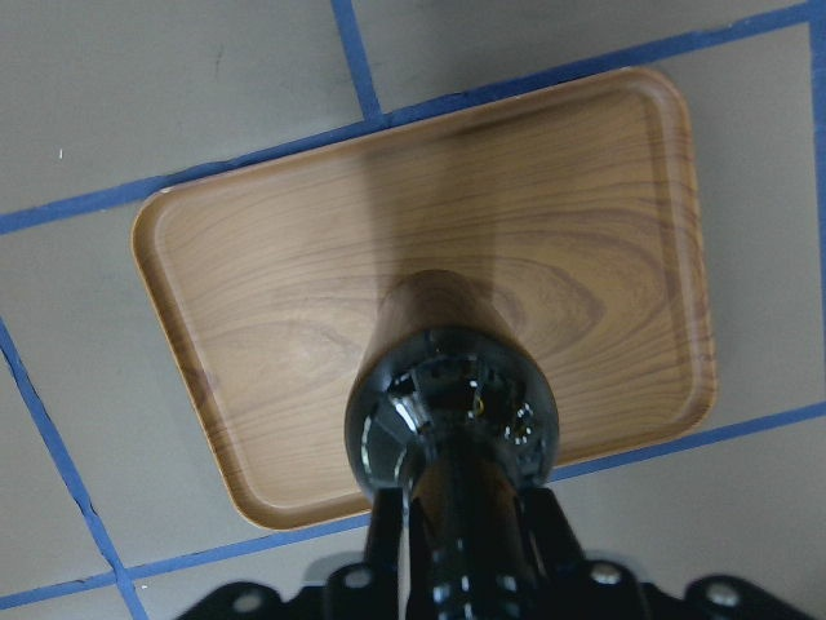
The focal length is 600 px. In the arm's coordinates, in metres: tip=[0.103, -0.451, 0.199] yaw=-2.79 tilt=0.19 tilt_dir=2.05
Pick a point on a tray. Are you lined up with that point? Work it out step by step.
Tray: pixel (555, 194)
Spot straight below the gripper: (429, 310)
Offset right in the image ≈ 0.072 m
Offset up in the image ≈ 0.067 m
Image right, in the arm's axes = (cos(yaw), sin(yaw)) = (cos(-2.79), sin(-2.79)) = (-0.939, -0.344)
Image up, in the arm's axes = (-sin(yaw), cos(yaw)) = (0.344, -0.939)
Move = offset right × image right + offset up × image up = 0.072 × (-0.939, -0.344) + 0.067 × (0.344, -0.939) = (-0.045, -0.088) m
Goal = tip + move = (0.103, -0.451) + (-0.045, -0.088) = (0.058, -0.539) m
Length of the move = √((-0.045)² + (-0.088)²) = 0.099 m
Lined up (within 0.02 m)? 0.099 ≥ 0.02, so no
